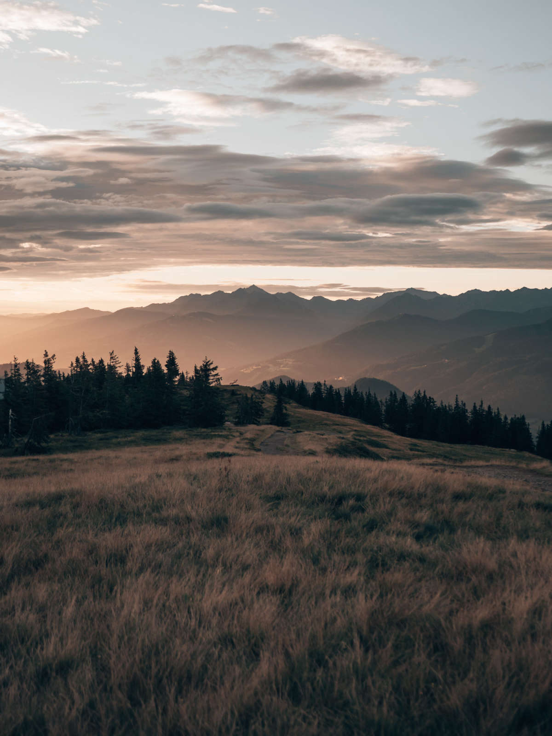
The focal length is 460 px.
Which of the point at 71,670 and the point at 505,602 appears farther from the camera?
the point at 505,602

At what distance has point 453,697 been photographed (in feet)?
10.7

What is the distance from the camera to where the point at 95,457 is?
3366 cm

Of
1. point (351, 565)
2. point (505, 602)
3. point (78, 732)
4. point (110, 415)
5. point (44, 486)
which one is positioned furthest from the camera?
point (110, 415)

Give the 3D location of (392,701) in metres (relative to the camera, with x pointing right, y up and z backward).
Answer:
(0.84, -2.39, -3.28)

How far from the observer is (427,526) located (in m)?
7.76

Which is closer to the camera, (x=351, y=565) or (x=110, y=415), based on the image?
(x=351, y=565)

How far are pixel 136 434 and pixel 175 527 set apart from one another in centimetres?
4940

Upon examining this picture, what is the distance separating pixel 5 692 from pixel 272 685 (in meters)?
2.00

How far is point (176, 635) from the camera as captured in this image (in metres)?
4.13

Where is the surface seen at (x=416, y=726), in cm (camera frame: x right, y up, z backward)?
(95, -242, -310)

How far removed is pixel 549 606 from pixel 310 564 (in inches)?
100

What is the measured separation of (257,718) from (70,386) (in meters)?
74.1

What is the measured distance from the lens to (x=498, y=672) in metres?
3.50

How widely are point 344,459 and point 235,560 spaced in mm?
14666

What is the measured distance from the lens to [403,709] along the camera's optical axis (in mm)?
3266

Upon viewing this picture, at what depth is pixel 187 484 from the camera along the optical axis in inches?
420

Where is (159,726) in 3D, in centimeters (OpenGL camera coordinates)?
(-78, -240, -307)

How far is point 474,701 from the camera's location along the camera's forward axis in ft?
10.9

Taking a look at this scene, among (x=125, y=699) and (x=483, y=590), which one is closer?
(x=125, y=699)

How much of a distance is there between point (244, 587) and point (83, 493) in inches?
234

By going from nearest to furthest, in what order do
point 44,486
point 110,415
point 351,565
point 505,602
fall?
point 505,602
point 351,565
point 44,486
point 110,415

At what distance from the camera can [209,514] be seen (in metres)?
7.96
